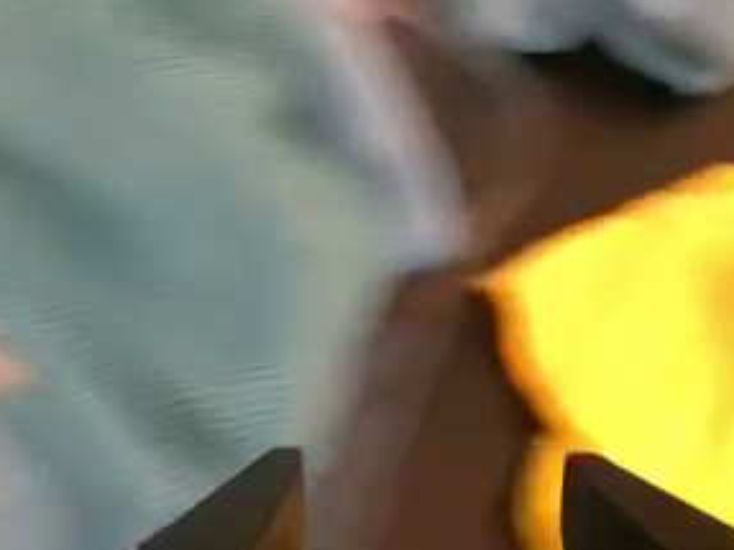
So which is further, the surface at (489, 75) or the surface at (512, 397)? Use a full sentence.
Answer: Of the two, the surface at (489, 75) and the surface at (512, 397), the farther is the surface at (489, 75).
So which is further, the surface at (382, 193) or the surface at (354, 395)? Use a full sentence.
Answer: Of the two, the surface at (382, 193) and the surface at (354, 395), the farther is the surface at (354, 395).
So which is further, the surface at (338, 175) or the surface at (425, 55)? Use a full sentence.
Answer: Of the two, the surface at (338, 175) and the surface at (425, 55), the farther is the surface at (425, 55).
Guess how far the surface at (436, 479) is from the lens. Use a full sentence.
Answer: The photo places the surface at (436, 479) at a depth of 29.7 centimeters.
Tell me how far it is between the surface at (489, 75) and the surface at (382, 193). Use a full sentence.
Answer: The estimated distance from the surface at (382, 193) to the surface at (489, 75) is 17.8 centimeters.
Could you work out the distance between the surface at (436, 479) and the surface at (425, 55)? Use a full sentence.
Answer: The Euclidean distance from the surface at (436, 479) to the surface at (425, 55) measures 18.0 centimeters.
